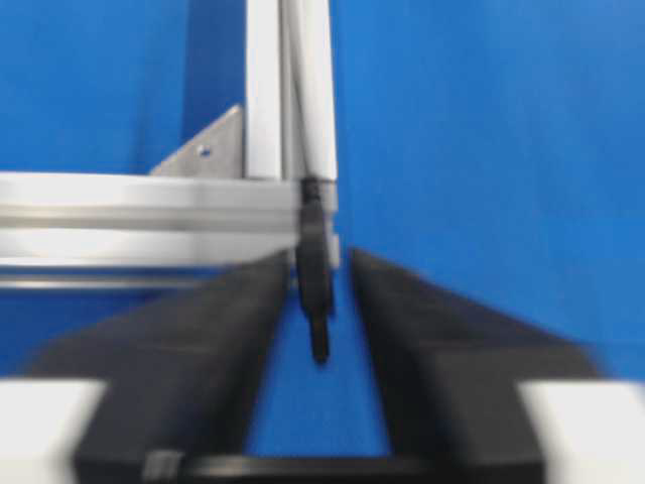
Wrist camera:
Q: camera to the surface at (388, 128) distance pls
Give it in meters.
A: 0.26 m
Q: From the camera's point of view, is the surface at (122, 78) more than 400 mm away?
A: nope
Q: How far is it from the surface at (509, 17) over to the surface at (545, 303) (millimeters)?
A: 135 mm
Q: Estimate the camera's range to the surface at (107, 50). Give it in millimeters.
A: 248 mm
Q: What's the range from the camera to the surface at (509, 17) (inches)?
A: 11 in
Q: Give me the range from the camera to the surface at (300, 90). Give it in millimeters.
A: 224 mm
